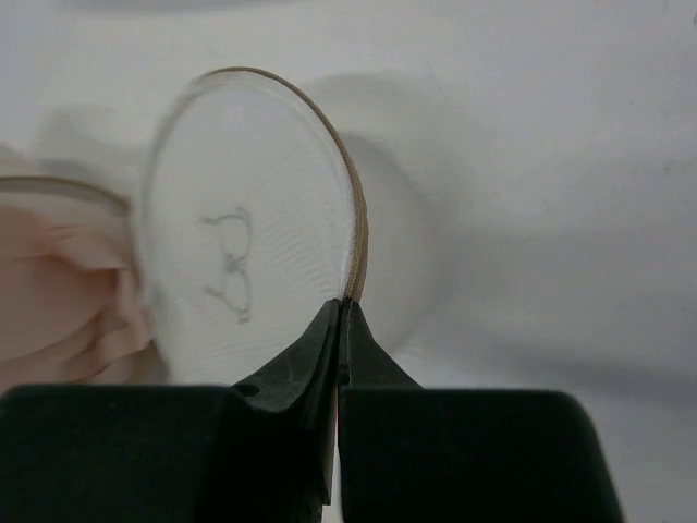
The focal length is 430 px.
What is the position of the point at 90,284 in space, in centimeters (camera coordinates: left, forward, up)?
(15.1, 24.1, -1.5)

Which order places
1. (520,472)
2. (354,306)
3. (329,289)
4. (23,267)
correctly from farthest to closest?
(23,267) → (329,289) → (354,306) → (520,472)

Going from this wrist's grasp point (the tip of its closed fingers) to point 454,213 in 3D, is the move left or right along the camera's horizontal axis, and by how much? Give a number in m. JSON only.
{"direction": "right", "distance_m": 0.055}

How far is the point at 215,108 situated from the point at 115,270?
12.3 centimetres

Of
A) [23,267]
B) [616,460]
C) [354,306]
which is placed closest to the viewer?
[354,306]

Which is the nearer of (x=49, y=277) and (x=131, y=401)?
(x=131, y=401)

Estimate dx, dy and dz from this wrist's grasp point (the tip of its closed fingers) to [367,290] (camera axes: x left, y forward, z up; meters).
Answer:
(-0.011, 0.083, 0.002)

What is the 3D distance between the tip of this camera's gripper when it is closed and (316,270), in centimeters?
3.4

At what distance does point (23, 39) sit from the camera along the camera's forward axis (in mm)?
312

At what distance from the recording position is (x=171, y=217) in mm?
221

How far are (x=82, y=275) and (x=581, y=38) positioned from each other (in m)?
0.286

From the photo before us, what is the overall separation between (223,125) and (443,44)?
0.119m

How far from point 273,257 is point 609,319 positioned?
15.6 cm

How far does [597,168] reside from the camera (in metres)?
0.198

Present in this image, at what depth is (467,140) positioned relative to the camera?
215 mm

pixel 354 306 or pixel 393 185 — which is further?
pixel 393 185

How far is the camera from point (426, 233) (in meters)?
0.222

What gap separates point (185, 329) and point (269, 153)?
10.7cm

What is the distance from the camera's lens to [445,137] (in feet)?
0.718

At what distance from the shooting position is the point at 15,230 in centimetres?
22.0

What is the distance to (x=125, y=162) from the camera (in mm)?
283

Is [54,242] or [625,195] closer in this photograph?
[625,195]

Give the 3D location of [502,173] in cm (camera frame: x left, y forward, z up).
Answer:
(-7.2, 21.0, 4.2)

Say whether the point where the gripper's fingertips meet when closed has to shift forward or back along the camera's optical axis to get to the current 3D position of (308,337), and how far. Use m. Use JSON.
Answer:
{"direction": "back", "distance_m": 0.041}

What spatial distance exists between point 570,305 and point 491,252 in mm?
44

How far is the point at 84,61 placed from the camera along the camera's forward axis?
0.965 feet

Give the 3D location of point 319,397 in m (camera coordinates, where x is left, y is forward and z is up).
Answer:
(0.006, 0.071, -0.023)
